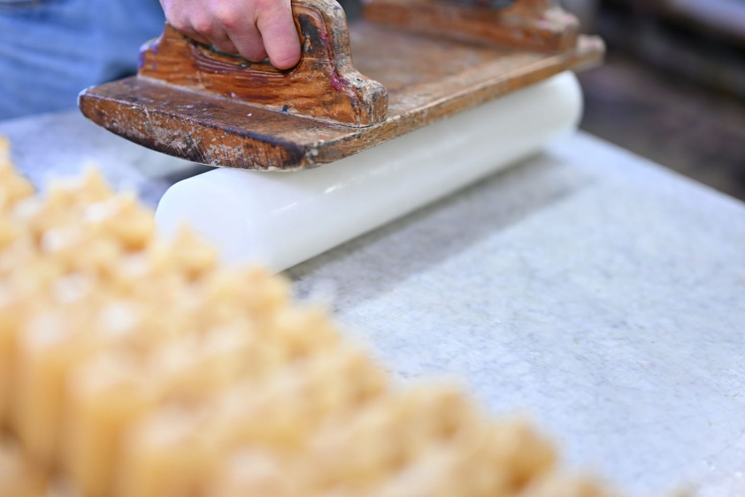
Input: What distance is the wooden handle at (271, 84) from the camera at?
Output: The depth is 106.0 cm.
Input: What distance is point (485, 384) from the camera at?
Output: The depth is 93.5 cm.
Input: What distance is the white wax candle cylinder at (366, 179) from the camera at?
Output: The depth is 108.6 cm.
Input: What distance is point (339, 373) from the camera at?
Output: The depth is 73.3 cm.
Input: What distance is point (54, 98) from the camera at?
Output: The depth is 145.0 cm.
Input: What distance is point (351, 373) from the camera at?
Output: The depth is 74.0 cm.
